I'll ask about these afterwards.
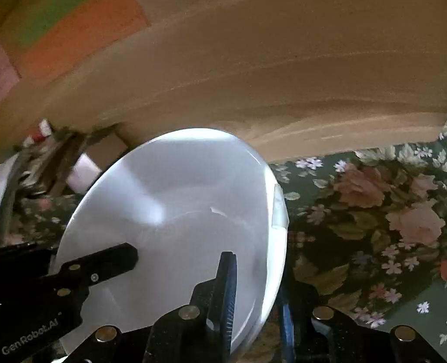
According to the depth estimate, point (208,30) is 22.9 centimetres from the camera.
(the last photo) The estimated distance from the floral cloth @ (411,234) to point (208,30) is 26.7 centimetres.
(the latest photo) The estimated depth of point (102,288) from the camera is 15.6 centimetres.
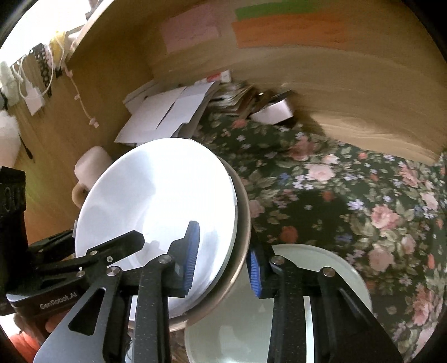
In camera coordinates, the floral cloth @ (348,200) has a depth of 20.8 centimetres.
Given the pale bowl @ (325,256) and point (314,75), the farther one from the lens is point (314,75).
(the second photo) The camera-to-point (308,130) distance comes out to 32.5 centimetres.
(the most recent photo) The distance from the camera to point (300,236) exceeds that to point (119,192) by 4.6 centimetres.
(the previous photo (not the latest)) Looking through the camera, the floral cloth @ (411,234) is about 19.1 centimetres away.
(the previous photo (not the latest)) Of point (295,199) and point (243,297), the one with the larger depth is point (295,199).
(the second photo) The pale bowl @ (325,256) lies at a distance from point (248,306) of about 10.2 centimetres.
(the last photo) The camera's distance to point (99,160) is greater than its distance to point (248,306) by 10.1 centimetres.
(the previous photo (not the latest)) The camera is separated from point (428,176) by 22.6 centimetres.
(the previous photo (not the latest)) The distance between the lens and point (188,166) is 16.2 centimetres.
